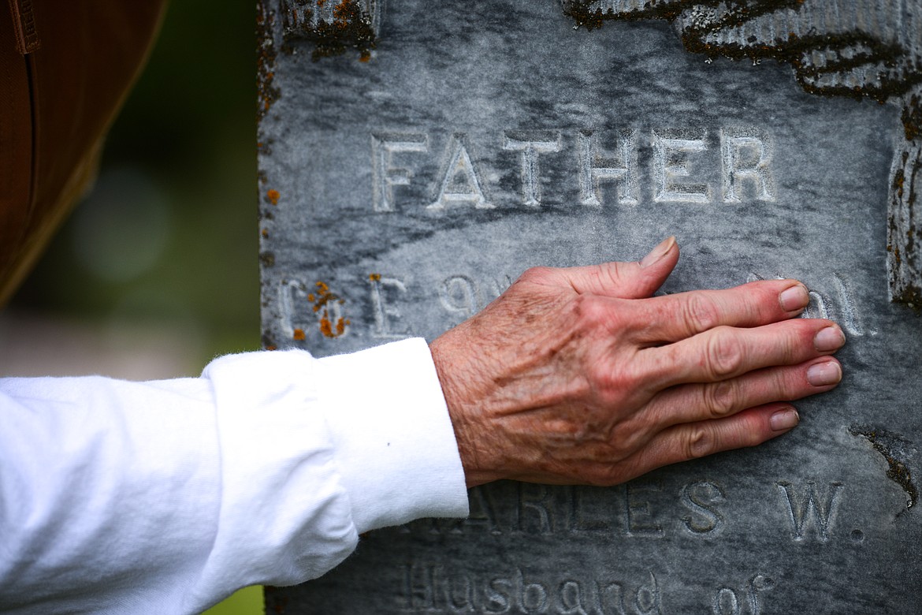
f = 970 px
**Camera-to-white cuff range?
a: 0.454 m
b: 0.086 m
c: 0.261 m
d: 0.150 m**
a

